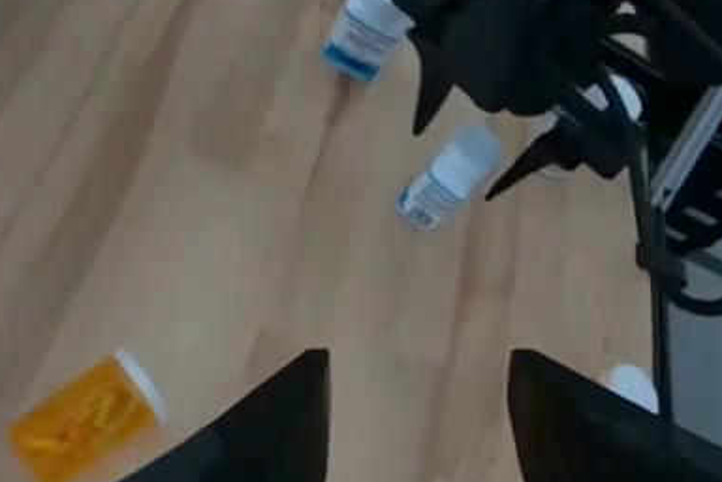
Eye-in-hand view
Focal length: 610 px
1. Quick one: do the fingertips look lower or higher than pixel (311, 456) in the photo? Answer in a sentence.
In the photo, the fingertips appear higher than pixel (311, 456).
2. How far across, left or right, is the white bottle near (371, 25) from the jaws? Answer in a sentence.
To be in line with the white bottle near (371, 25), the fingertips should slide 1.0 centimeters to the left.
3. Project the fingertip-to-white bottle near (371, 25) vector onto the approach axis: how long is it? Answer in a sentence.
The remaining forward travel before the fingers are even with the white bottle near (371, 25) is 40.0 centimeters.
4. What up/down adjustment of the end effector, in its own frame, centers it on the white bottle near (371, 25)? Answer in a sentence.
In the end effector frame, the vertical misalignment between the approach axis and the white bottle near (371, 25) is 7.6 centimeters up.
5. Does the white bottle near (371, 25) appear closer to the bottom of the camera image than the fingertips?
No.
